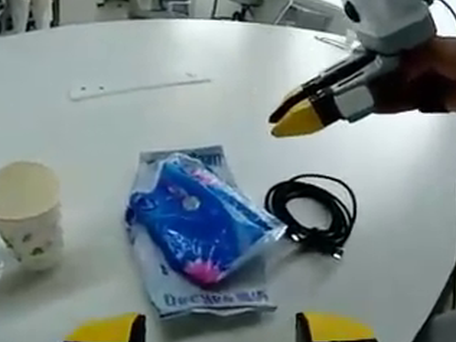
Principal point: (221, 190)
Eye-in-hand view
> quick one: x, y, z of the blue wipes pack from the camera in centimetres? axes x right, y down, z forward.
-1.5, 4.4, 27.5
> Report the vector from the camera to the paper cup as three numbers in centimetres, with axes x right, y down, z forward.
-17.0, 0.8, 21.9
